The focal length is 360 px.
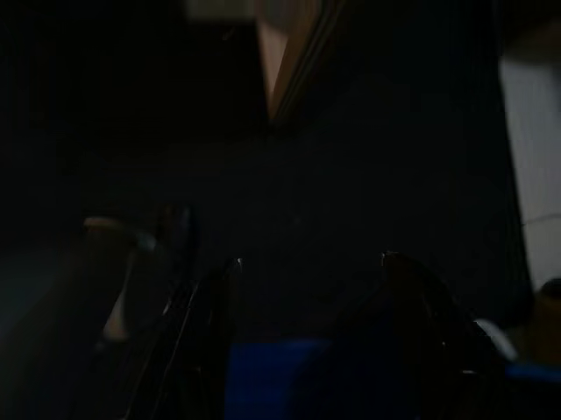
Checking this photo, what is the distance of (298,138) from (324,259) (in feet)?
0.753

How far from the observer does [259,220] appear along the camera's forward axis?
2.130 feet

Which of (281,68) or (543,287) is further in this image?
(543,287)

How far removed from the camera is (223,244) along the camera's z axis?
2.117ft

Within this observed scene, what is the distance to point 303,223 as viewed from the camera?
659 mm

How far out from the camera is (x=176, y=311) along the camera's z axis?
76mm

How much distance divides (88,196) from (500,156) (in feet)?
2.578

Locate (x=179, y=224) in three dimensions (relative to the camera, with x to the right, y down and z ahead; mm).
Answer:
(-180, 33, 630)

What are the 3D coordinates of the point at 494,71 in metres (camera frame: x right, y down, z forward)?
(0.422, -0.266, 0.697)

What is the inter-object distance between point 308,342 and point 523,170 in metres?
0.519

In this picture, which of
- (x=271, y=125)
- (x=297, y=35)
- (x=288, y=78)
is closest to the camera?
(x=297, y=35)

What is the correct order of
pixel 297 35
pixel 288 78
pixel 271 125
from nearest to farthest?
pixel 297 35, pixel 288 78, pixel 271 125

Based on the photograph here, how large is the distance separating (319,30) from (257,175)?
1.366ft

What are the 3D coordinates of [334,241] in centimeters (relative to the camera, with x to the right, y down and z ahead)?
(10.0, 6.8, 66.7)

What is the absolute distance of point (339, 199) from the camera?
661 millimetres

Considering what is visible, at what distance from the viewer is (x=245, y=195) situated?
642 mm

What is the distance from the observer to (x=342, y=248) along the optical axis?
0.670 metres

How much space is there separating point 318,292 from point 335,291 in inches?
1.26

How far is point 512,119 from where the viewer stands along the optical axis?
65.2cm

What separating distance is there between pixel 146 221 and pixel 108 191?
83 mm

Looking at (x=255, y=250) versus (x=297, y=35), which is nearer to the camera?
(x=297, y=35)

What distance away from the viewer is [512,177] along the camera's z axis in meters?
0.703
